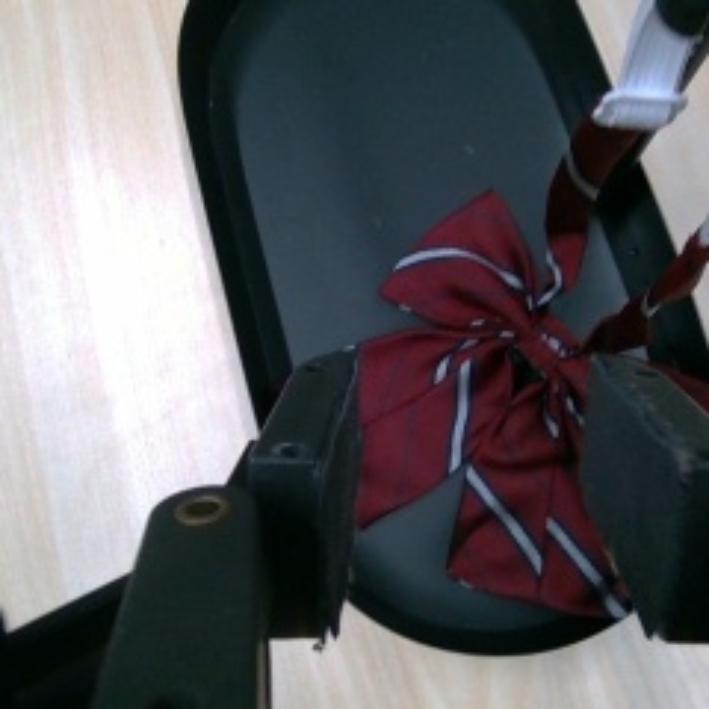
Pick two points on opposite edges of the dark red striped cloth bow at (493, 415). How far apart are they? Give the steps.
Physical size ~ 14.3 cm
Opposite edges: (489, 589), (499, 196)
Size in pixels = sqrt((499 - 489)**2 + (589 - 196)**2) = 393 px
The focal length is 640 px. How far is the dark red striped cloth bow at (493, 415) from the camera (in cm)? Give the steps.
Depth = focal length * physical size / size in pixels = 640 * 14.3 / 393 = 23.3 cm
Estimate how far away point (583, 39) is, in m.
0.25
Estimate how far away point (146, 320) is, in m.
0.26
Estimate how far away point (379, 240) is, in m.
0.26
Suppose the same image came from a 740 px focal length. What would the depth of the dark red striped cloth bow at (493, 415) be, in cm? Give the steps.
Depth = focal length * physical size / size in pixels = 740 * 14.3 / 393 = 26.9 cm
